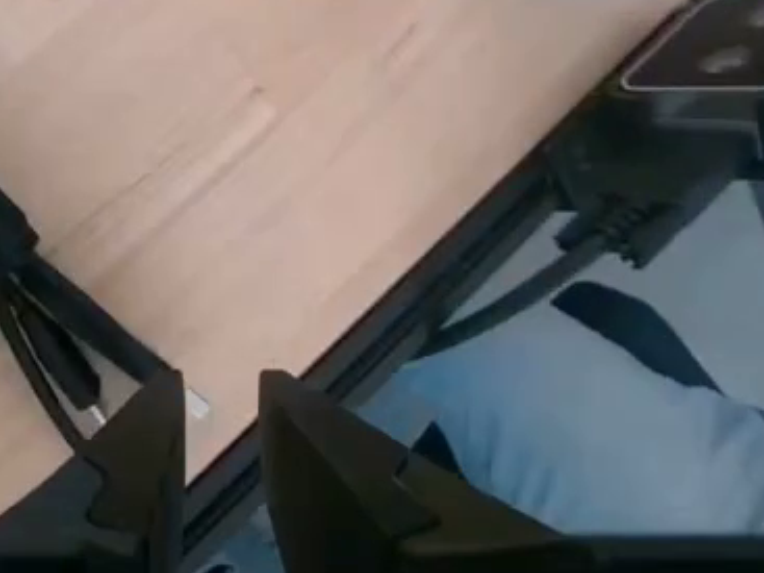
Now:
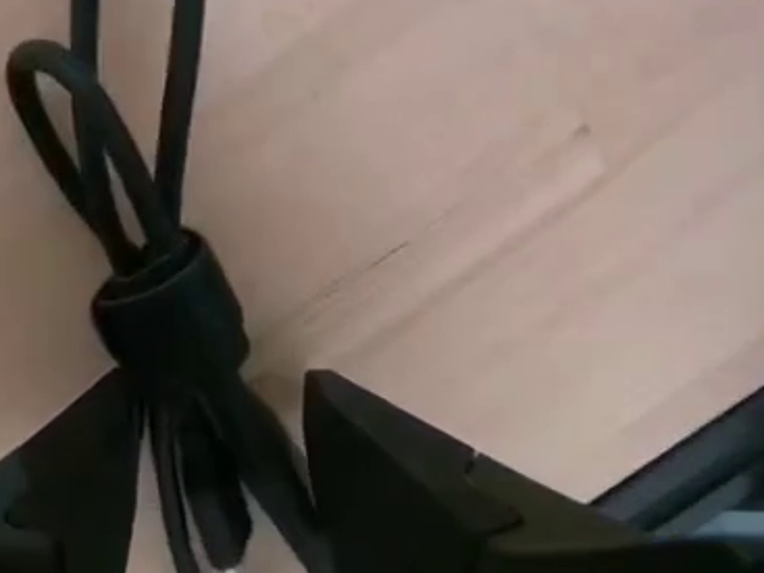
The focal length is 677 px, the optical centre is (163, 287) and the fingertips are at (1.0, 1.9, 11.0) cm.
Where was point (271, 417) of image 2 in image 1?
[83, 296]
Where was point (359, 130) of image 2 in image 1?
[104, 97]
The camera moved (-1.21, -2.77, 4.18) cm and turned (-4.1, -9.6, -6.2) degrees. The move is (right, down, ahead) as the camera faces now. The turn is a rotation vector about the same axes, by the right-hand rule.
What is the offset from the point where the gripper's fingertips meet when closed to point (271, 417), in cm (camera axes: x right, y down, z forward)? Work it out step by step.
Match in image 1: (83, 296)
Lens distortion: small
Corrected for the turn = (83, 296) rotated by (4.1, 9.6, 6.2) degrees = (199, 245)
Disparity in y = 245 - 417 = -172 px
Pixels from centre = 245 - 287 = -42 px
Depth = (focal length × move down - pixels from centre × move ahead) / disparity = (677 × (-2.77) - (-42) × 4.18) / (-172) = (-1875.29 - (-175.56)) / (-172) = -1699.73 / (-172) = 9.9 cm
Right of the camera = (x - centre x) × depth / focal length = (271 - 163) × 9.9 / 677 = 1.6 cm
Down from the camera = (y - centre y) × depth / focal length = (417 - 287) × 9.9 / 677 = 1.9 cm
From the fingertips = (right, down, depth) - fingertips = (1.6, 1.9, 9.9) - (1.0, 1.9, 11.0) = (0.6, 0.0, -1.1) cm
Is that point where the fingertips would close? yes
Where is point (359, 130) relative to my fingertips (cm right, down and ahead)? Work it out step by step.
Match in image 1: (104, 97)
Lens distortion: small
Corrected for the turn = (104, 97) rotated by (4.1, 9.6, 6.2) degrees = (242, 44)
Disparity in x = 242 - 359 = -117 px
Pixels from centre = 242 - 163 = 79 px
Depth = (focal length × move right - pixels from centre × move ahead) / disparity = (677 × (-1.21) - 79 × 4.18) / (-117) = (-819.17 - 330.22) / (-117) = -1149.39 / (-117) = 9.8 cm
Right of the camera = (x - centre x) × depth / focal length = (359 - 163) × 9.8 / 677 = 2.8 cm
Down from the camera = (y - centre y) × depth / focal length = (130 - 287) × 9.8 / 677 = -2.3 cm
From the fingertips = (right, down, depth) - fingertips = (2.8, -2.3, 9.8) - (1.0, 1.9, 11.0) = (1.8, -4.2, -1.2) cm
Is that point where the fingertips would close? no
